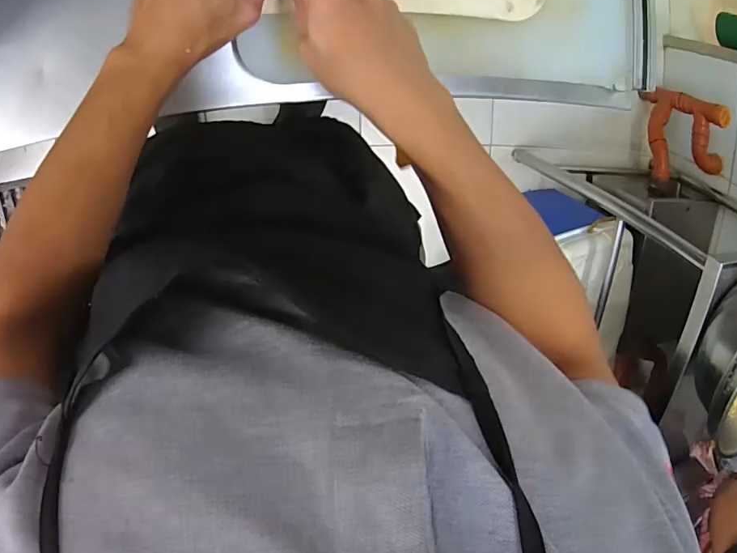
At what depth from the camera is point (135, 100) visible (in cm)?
28.4

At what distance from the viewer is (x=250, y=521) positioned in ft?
0.494

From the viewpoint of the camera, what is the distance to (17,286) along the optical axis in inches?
9.38

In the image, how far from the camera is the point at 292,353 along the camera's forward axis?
0.681 ft

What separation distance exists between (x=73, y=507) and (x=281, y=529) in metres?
0.080

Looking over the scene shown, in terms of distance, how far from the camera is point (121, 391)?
0.192m

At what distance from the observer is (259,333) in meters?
0.220

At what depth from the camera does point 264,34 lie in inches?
14.05

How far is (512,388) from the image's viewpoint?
9.19 inches

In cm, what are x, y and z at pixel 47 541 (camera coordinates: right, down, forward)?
(-11.3, 9.8, 13.4)

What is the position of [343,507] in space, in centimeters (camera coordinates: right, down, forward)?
(-0.5, 7.9, 15.8)

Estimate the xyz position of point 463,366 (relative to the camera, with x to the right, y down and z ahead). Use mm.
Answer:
(45, 40, 226)

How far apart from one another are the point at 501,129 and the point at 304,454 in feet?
4.671

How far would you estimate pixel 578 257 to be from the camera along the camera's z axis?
1.210m
